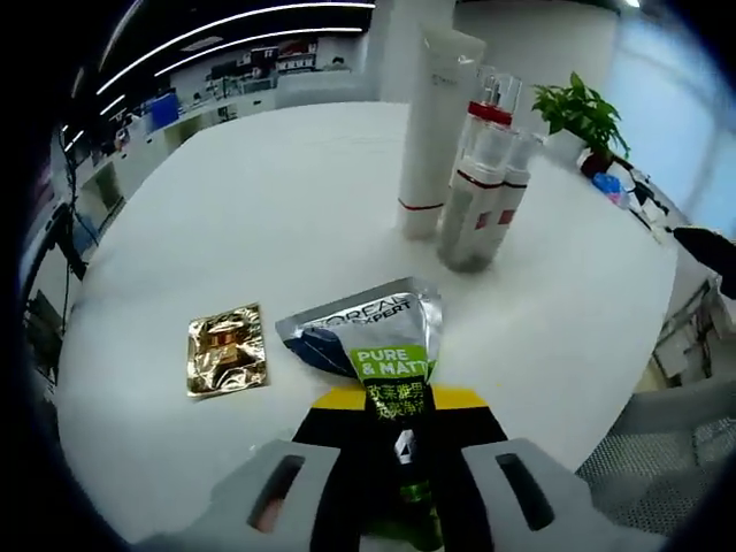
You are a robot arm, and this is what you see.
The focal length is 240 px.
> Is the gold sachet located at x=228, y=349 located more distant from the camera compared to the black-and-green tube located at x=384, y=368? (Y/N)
Y
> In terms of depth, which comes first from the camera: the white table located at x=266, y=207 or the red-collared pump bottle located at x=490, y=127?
red-collared pump bottle
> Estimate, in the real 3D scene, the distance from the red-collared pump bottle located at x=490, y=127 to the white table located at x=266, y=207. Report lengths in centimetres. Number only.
23.9
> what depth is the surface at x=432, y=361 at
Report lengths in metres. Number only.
0.133
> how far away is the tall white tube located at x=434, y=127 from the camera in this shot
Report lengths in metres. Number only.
0.149
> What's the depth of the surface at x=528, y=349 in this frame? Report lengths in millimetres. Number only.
161
